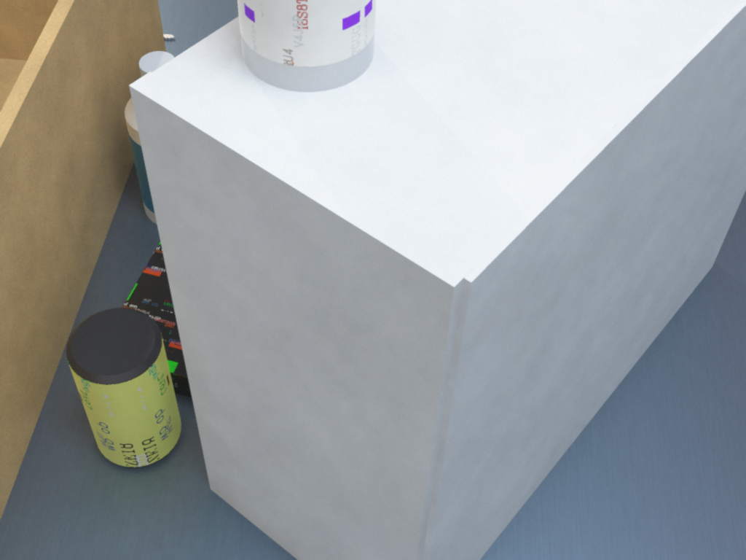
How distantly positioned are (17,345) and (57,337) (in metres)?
0.08

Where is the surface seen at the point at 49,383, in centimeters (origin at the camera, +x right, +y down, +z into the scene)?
(-26.3, 8.4, 82.3)

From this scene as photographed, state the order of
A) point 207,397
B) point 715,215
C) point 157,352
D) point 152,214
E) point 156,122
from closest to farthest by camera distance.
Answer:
1. point 156,122
2. point 207,397
3. point 157,352
4. point 715,215
5. point 152,214

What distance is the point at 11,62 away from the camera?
3.552 feet

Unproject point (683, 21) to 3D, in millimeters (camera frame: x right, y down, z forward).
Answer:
(158, -131, 514)

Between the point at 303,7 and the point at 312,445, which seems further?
the point at 312,445

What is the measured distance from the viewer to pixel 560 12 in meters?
0.52

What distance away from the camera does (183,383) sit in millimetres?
806

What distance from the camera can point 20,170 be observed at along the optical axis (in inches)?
28.46

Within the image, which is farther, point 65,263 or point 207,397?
point 65,263

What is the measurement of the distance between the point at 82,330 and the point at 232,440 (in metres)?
0.14

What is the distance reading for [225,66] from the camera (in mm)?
481

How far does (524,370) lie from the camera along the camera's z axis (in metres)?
0.55

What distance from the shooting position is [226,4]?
116.4 cm

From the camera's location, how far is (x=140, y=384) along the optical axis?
2.296 ft

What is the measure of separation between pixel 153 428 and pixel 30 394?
113 mm

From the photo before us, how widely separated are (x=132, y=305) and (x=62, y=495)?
166mm
